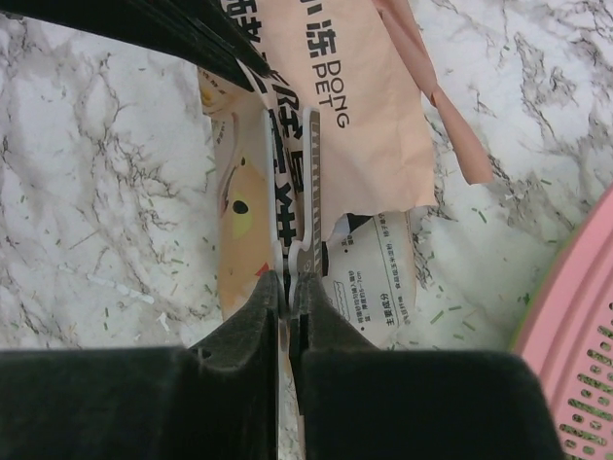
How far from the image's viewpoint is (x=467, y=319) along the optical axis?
11.32 inches

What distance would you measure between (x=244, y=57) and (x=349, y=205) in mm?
80

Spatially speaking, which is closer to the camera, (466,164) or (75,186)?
(466,164)

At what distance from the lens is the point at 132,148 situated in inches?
12.98

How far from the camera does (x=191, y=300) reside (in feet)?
1.015

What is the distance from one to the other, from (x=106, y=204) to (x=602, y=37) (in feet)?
1.411

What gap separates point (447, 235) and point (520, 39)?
0.174 metres

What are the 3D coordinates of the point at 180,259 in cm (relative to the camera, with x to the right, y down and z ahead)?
(-10.3, 2.4, 31.4)

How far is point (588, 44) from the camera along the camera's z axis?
11.94 inches

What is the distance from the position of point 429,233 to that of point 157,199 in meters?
0.225

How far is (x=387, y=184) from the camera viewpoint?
194 millimetres

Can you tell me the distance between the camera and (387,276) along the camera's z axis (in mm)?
212

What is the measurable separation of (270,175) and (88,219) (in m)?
0.243

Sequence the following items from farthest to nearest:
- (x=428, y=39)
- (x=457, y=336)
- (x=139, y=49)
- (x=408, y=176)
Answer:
1. (x=139, y=49)
2. (x=428, y=39)
3. (x=457, y=336)
4. (x=408, y=176)

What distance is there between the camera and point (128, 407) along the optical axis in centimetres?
3.1

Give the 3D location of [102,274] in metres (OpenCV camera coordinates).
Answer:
(-0.170, 0.037, 0.319)

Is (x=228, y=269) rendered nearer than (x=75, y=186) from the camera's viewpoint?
Yes

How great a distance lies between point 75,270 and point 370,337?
258 millimetres

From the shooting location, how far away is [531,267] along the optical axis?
0.943 feet

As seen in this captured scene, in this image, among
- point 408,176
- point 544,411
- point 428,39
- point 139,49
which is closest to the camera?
point 544,411

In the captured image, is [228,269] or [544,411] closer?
[544,411]

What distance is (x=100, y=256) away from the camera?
0.321 m

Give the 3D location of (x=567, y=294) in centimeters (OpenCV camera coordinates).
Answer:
(14.0, 3.4, 20.2)
